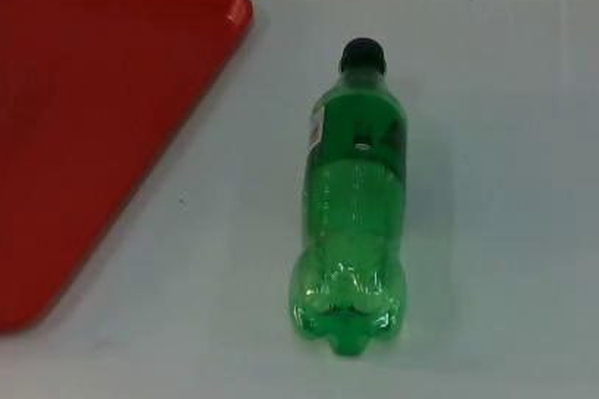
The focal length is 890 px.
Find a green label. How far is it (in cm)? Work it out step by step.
Position in the image: (359, 125)
Edge pixels: (311, 128), (404, 139)
Apparent span = sqrt((404 - 311)^2 + (139 - 128)^2) = 94 px
Physical span ≈ 5.5 cm
Depth = focal length * physical span / apparent span = 890 * 5.5 / 94 = 52.1 cm
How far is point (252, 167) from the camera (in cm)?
58.1
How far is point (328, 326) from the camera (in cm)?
46.5
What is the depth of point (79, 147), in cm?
59.0
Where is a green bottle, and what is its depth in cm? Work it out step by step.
Position in the image: (346, 286)
Edge pixels: (303, 196), (404, 196)
Apparent span = 404 - 303 = 101 px
Physical span ≈ 5.6 cm
Depth = focal length * physical span / apparent span = 890 * 5.6 / 101 = 49.3 cm
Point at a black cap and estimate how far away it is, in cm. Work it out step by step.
Position in the image: (362, 52)
Edge pixels: (344, 54), (383, 56)
Apparent span = sqrt((383 - 344)^2 + (56 - 54)^2) = 39 px
Physical span ≈ 2.6 cm
Depth = focal length * physical span / apparent span = 890 * 2.6 / 39 = 59.3 cm
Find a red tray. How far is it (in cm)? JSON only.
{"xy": [57, 56], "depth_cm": 65.5}
